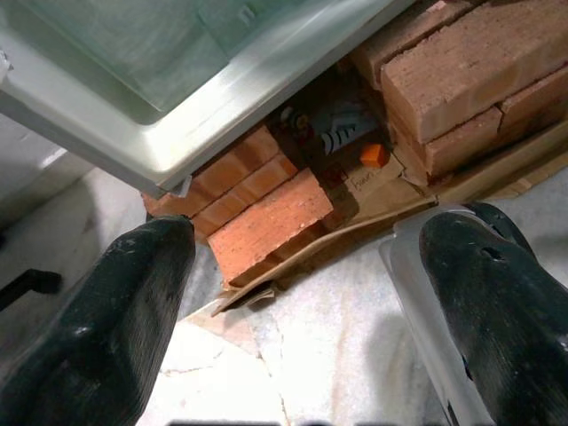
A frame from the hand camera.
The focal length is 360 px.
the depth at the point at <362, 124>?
Approx. 24.8 inches

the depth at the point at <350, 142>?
Approx. 24.8 inches

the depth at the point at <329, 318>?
Approx. 21.2 inches

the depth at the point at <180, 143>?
Approx. 17.7 inches

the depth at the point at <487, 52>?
Approx. 15.1 inches

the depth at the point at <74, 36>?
Approx. 14.4 inches

